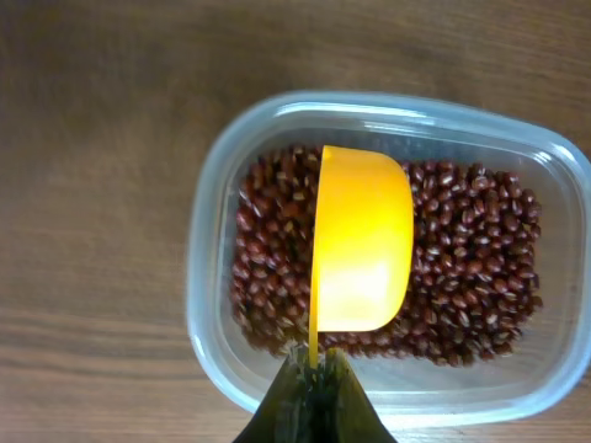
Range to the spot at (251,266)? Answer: The depth is 16.1 cm.
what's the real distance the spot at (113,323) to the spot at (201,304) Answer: Just about 9.1 cm.
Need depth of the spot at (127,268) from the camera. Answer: The camera is 20.1 cm from the spot at (127,268).
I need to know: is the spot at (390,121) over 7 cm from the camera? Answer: Yes.
